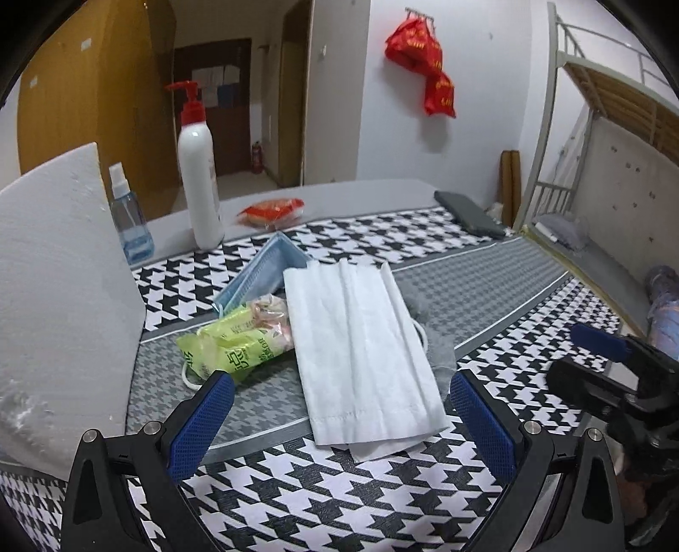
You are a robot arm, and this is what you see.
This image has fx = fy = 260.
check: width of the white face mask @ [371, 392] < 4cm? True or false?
False.
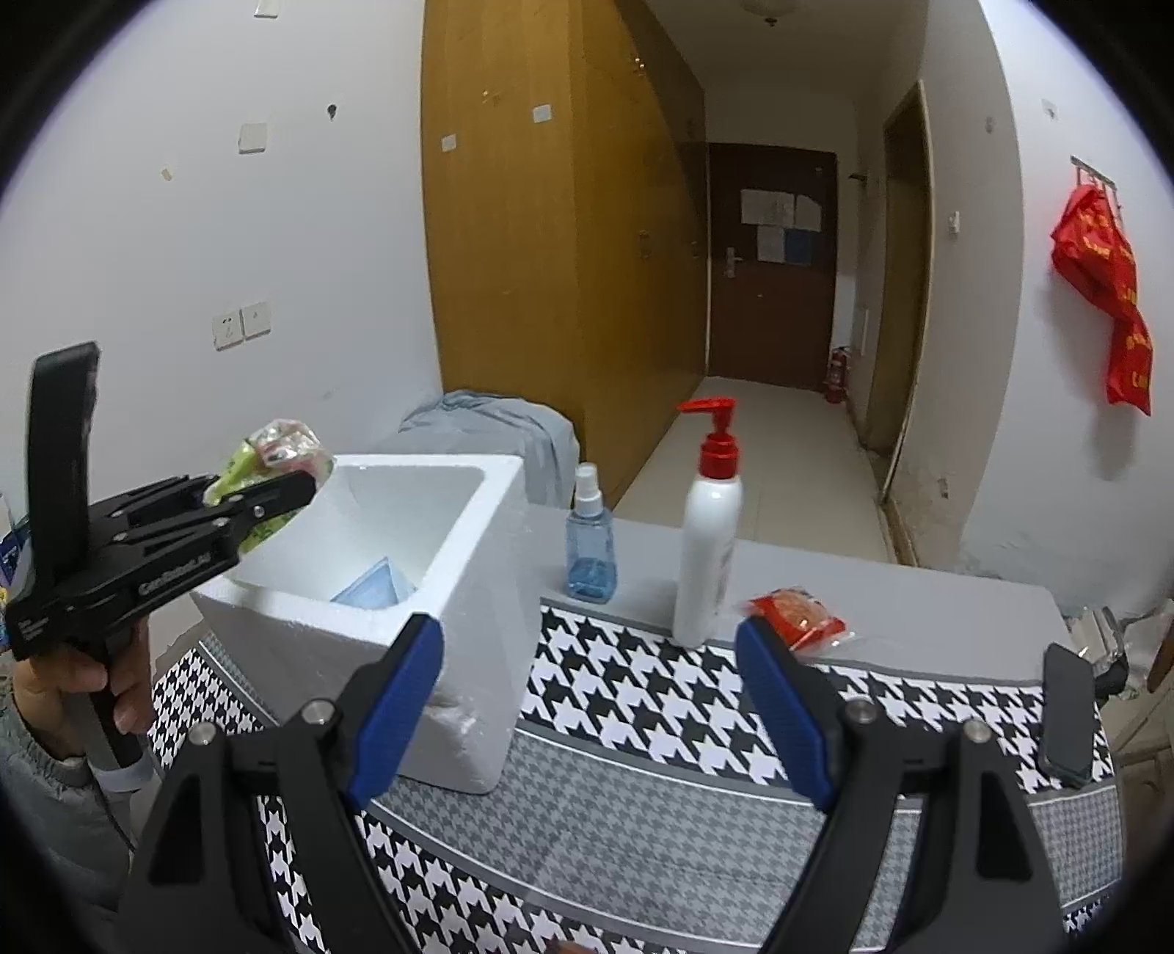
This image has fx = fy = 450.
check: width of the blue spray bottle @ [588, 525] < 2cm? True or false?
False.
